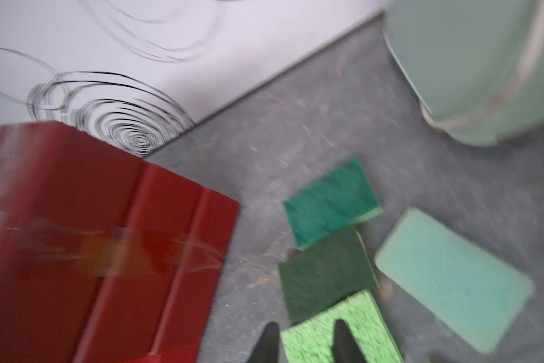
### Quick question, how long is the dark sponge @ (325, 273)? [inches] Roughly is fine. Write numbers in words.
Four inches

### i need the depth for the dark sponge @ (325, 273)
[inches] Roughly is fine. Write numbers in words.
Ten inches

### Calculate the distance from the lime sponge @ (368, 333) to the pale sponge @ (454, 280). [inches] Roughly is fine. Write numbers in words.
Four inches

